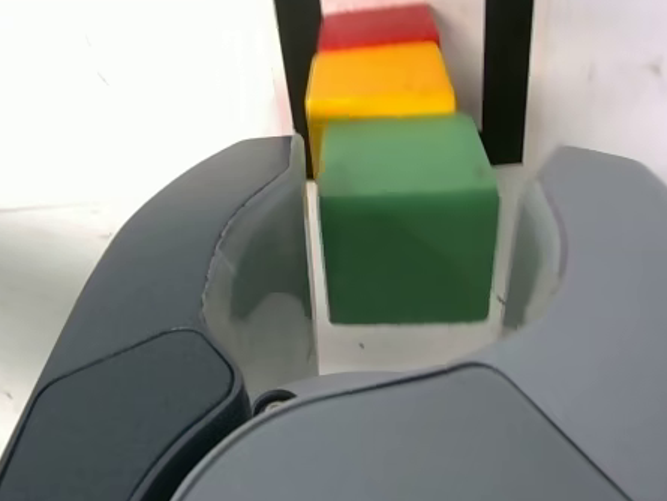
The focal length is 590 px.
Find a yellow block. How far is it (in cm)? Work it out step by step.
Position in the image: (399, 80)
Opposite edges: (306, 115), (453, 95)
Size in pixels = sqrt((453 - 306)^2 + (115 - 95)^2) = 148 px
Real size ≈ 4.1 cm
Depth = focal length * real size / size in pixels = 590 * 4.1 / 148 = 16.3 cm
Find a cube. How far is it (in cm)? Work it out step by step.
Position in the image: (393, 24)
Opposite edges: (320, 30), (435, 24)
Size in pixels = sqrt((435 - 320)^2 + (30 - 24)^2) = 115 px
Real size ≈ 4.1 cm
Depth = focal length * real size / size in pixels = 590 * 4.1 / 115 = 21.0 cm
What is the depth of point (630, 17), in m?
0.22
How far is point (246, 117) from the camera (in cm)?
25.3
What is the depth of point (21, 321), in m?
0.33
